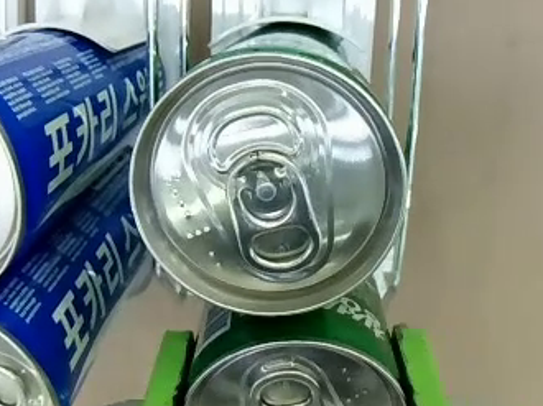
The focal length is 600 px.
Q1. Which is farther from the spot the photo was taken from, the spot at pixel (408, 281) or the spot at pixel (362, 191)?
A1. the spot at pixel (408, 281)

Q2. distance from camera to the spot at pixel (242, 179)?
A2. 107 millimetres

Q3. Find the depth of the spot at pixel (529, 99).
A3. 237 millimetres

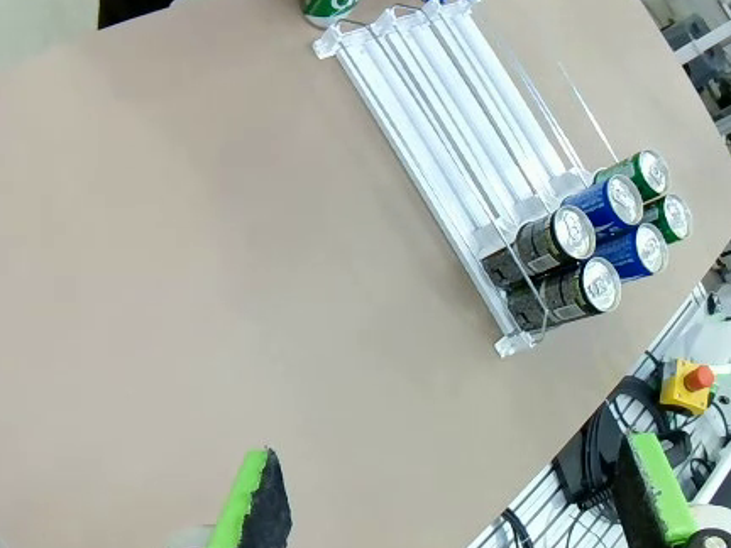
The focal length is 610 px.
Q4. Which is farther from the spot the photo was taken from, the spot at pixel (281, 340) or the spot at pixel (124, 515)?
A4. the spot at pixel (281, 340)

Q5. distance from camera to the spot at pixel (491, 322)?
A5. 624 millimetres

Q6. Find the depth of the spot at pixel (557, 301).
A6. 557 millimetres

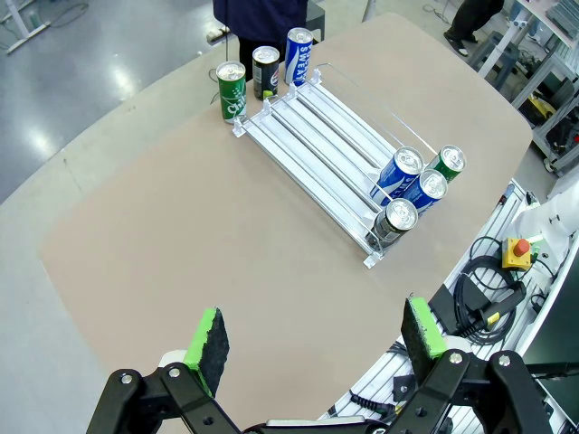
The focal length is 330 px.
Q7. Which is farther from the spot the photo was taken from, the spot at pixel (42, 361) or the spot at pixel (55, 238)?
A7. the spot at pixel (42, 361)

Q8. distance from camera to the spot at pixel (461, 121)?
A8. 729 millimetres

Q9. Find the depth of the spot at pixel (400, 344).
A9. 660 millimetres

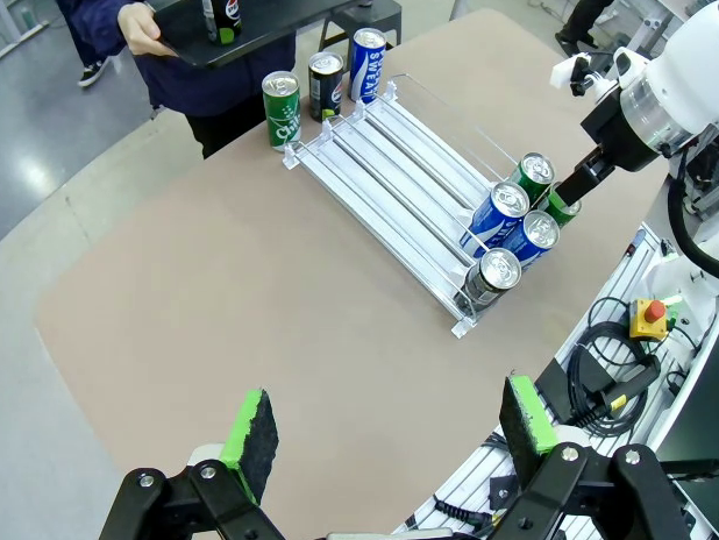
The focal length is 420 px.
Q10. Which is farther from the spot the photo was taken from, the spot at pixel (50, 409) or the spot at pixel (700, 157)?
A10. the spot at pixel (700, 157)

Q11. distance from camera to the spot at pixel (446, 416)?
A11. 537 millimetres

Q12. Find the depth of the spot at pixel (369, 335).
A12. 566 millimetres

